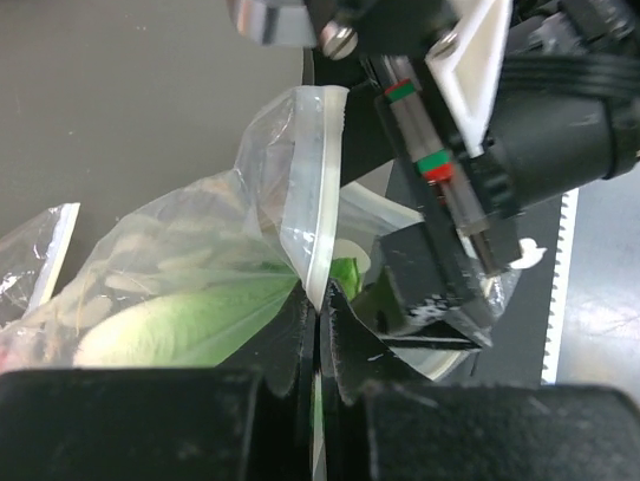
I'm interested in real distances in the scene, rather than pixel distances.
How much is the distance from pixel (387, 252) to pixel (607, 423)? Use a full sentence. In the real scene, pixel (387, 252) and pixel (607, 423) are separated by 78 mm, point to point.
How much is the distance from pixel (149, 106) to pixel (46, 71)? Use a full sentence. In the real scene, pixel (149, 106) and pixel (46, 71) are separated by 86 mm, point to point.
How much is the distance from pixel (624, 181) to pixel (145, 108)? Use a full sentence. In the real scene, pixel (624, 181) and pixel (145, 108) are separated by 427 mm, point to point.
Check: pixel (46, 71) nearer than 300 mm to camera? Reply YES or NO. NO
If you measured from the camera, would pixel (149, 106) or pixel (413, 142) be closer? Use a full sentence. Comparing pixel (149, 106) and pixel (413, 142), the smaller distance from the camera belongs to pixel (413, 142).
